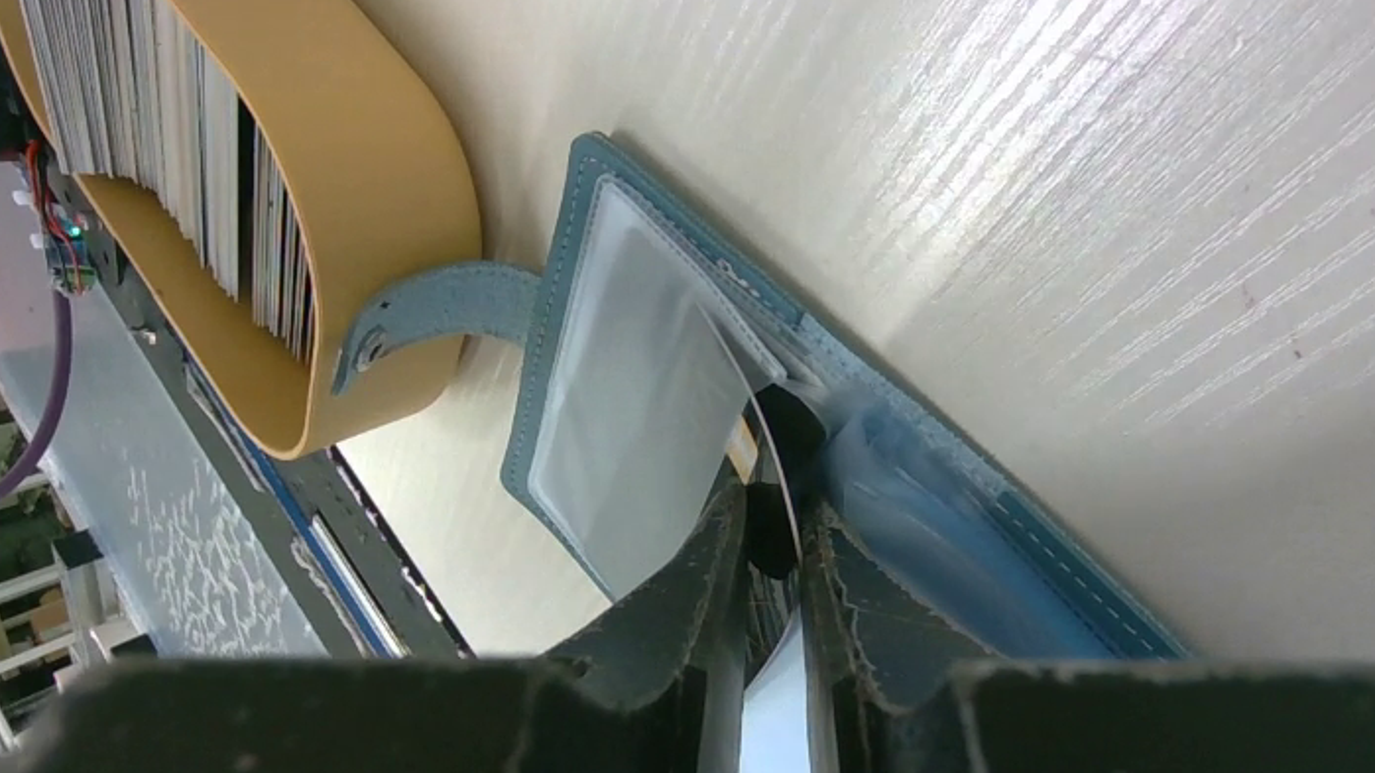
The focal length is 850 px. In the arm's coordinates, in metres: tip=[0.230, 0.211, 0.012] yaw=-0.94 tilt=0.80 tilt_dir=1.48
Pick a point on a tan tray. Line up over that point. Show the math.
Tan tray: at (345, 111)
Going straight down, the gripper lands at: (808, 485)
Gap right in the image ≈ -0.098 m
Gap up in the image ≈ 0.063 m
Image right, in the arm's axes = (cos(yaw), sin(yaw)) = (cos(-0.94), sin(-0.94)) = (0.590, -0.808)
Image up, in the arm's axes = (-sin(yaw), cos(yaw)) = (0.808, 0.590)
Move = gap right × image right + gap up × image up = -0.098 × (0.590, -0.808) + 0.063 × (0.808, 0.590) = (-0.007, 0.116) m
Goal = tip + move = (0.230, 0.211) + (-0.007, 0.116) = (0.223, 0.327) m
Distance to move = √((-0.007)² + 0.116²) = 0.116 m
Lined up already (within 0.02 m)? 0.116 ≥ 0.02, so no
